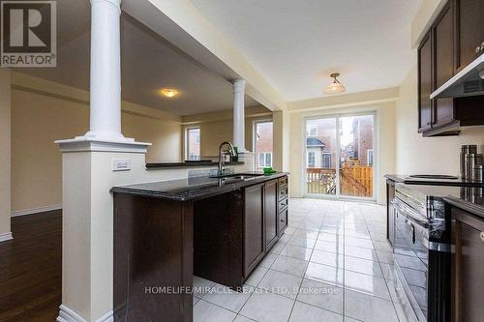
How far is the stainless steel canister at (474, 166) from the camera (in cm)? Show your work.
Endpoints: (474, 153), (474, 180)
Real span ≈ 23.3 cm
Span in pixels = 180 - 153 = 27 px
Focal length ≈ 210 px
Depth = focal length * real span / span in pixels = 210 * 23.3 / 27 = 181.2 cm
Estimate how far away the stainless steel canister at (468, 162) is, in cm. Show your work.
Endpoints: (469, 144), (468, 179)
Real span ≈ 32.3 cm
Span in pixels = sqrt((469 - 468)^2 + (179 - 144)^2) = 35 px
Depth = focal length * real span / span in pixels = 210 * 32.3 / 35 = 193.8 cm
